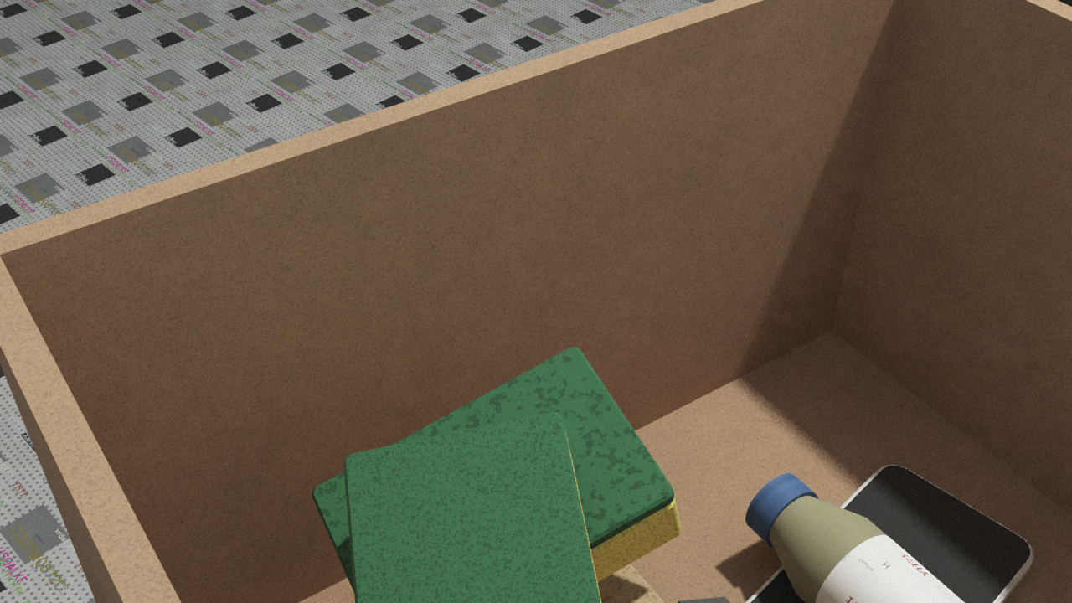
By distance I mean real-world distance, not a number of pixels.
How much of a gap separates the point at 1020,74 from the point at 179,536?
379mm

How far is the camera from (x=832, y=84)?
1.701 ft

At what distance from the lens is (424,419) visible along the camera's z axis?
0.486 metres

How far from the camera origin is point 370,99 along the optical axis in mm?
2116

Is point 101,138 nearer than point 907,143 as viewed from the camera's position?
No

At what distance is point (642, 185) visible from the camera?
1.585 ft

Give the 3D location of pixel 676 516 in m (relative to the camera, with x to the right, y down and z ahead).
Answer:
(0.045, 0.069, 0.376)

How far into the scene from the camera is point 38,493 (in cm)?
141.3

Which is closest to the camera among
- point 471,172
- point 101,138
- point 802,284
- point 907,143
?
point 471,172

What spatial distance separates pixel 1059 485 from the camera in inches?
21.30

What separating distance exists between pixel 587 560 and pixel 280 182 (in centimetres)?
15.8

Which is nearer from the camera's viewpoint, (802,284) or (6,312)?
(6,312)

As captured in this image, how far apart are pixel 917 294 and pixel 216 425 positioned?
0.340m

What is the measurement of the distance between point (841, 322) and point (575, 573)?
355 mm

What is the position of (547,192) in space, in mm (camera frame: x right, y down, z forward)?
(4, -42, 453)

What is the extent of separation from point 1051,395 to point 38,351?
1.387 ft

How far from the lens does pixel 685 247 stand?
0.523 meters

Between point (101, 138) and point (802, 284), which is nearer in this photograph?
point (802, 284)

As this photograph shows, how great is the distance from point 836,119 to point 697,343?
0.124 meters

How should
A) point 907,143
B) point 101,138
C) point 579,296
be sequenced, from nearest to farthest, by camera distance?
point 579,296 → point 907,143 → point 101,138

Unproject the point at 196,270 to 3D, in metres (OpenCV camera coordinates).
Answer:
(-0.110, -0.010, 0.380)

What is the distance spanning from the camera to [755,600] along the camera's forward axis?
497 mm

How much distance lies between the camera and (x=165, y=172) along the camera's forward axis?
1935mm
